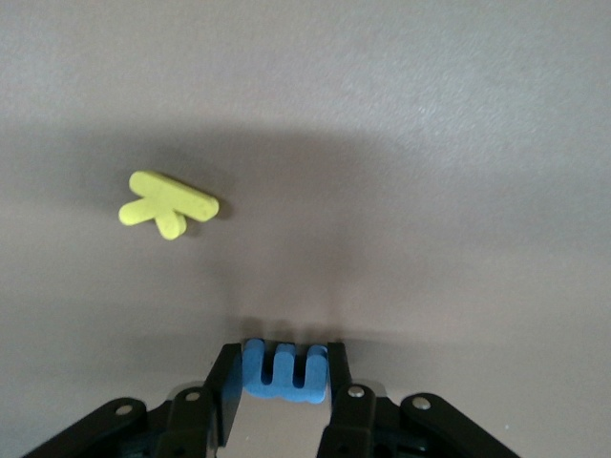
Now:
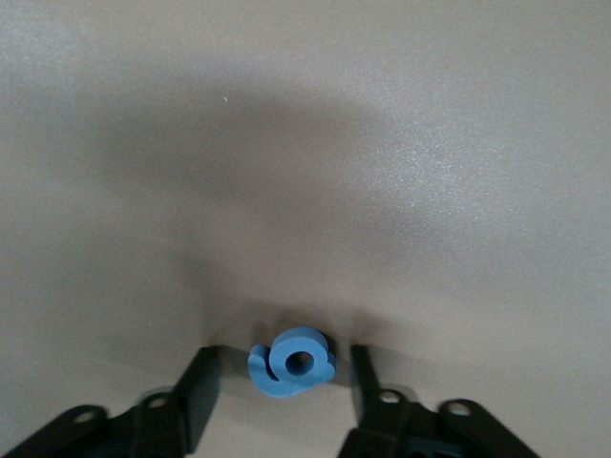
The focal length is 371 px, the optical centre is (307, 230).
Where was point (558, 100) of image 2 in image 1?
out of view
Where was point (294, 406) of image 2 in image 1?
[377, 17]
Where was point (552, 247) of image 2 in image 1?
out of view
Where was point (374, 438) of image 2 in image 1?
on the gripper
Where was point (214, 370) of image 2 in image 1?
on the gripper
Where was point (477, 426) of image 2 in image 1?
on the gripper
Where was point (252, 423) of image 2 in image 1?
[330, 55]
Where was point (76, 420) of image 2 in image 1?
on the gripper
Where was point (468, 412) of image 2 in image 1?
on the gripper
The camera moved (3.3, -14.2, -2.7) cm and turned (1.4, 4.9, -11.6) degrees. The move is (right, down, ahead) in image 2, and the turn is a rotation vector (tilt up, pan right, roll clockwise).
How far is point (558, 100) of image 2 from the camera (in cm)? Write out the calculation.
In image 1: out of view, so can't triangulate
Depth by eye ~ 13.1 cm
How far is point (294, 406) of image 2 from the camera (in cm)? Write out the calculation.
In image 1: (377, 17)
Lens distortion: small
Corrected for the turn = (377, 17) rotated by (-1.4, -4.9, 11.6) degrees = (383, 47)
Disparity in y = 47 - 406 = -359 px
Pixels from centre = 47 - 230 = -183 px
Depth = (focal length * move down - pixels from centre * move ahead) / disparity = (371 * (-14.2) - (-183) * (-2.7)) / (-359) = (-5268.2 - 494.1) / (-359) = -5762.3 / (-359) = 16.1 cm
